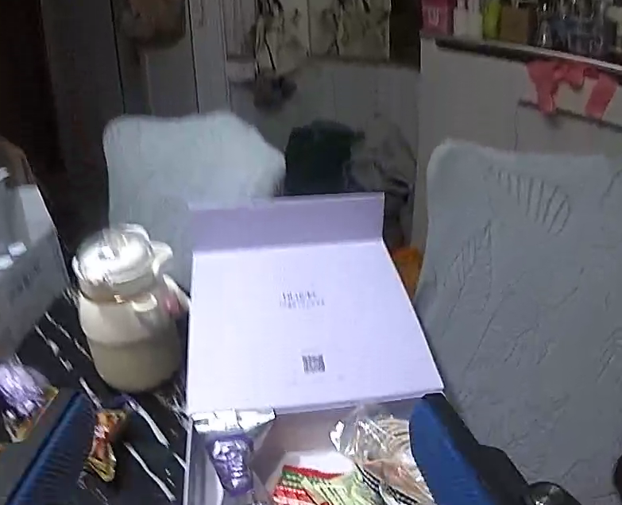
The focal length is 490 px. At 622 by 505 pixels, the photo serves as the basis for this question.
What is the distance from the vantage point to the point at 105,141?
2.605 feet

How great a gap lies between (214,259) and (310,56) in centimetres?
194.3

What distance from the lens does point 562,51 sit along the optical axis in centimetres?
138.0

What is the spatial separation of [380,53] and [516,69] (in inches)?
48.35

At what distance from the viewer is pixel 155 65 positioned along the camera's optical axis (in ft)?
7.245

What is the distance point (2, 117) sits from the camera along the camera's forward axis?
302.8 centimetres

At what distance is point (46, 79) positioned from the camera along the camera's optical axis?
3188 millimetres

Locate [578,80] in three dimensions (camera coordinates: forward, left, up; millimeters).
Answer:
(1219, -802, 500)

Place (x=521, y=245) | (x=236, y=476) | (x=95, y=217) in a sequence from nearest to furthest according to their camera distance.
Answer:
1. (x=236, y=476)
2. (x=521, y=245)
3. (x=95, y=217)

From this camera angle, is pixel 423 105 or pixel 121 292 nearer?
pixel 121 292

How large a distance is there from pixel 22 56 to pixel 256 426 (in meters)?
3.718

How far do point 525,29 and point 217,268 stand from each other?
1385 millimetres

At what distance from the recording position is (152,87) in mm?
2309

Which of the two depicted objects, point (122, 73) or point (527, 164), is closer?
point (527, 164)

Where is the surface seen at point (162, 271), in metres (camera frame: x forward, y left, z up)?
(0.455, 0.143, -0.018)

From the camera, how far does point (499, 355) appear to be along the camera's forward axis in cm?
58.6

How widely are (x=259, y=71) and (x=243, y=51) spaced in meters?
0.111

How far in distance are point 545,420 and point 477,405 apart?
96mm

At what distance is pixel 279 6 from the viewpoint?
1.998 meters

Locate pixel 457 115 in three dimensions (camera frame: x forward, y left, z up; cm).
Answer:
(162.2, -52.6, 47.8)

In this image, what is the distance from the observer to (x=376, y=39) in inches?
95.19

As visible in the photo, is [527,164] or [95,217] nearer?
[527,164]

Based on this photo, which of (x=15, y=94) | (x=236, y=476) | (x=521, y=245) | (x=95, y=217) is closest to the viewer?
(x=236, y=476)
